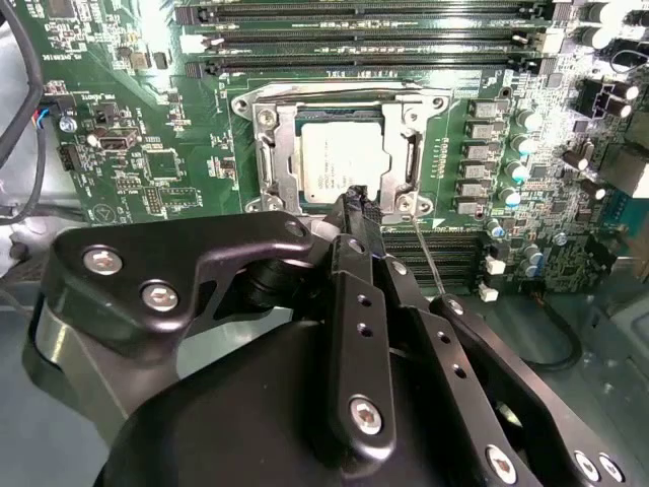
> i need the depth for the point at (x=515, y=350)
Answer in mm. A rough figure will do.
217 millimetres
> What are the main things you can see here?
A circuit board, a processor in its socket, memory slots, capacitors, cables and a black gripper
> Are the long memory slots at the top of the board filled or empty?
Empty
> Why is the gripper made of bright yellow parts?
It isn't yellow; the gripper is mostly black.
